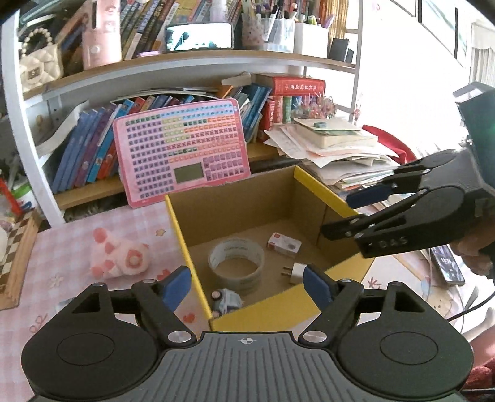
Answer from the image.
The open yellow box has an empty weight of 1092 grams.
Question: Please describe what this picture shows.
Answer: A black gripper is positioned in front of an open yellow box holding a few small items on a cluttered desk, with a second gripper at the right and shelves of books behind.

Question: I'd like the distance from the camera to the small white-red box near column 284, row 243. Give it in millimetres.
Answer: 396

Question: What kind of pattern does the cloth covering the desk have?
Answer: A pink and white checked pattern.

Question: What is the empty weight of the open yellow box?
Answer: The open yellow box weighs 1092 grams when empty.

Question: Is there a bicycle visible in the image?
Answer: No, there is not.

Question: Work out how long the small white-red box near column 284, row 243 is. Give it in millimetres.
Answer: 55

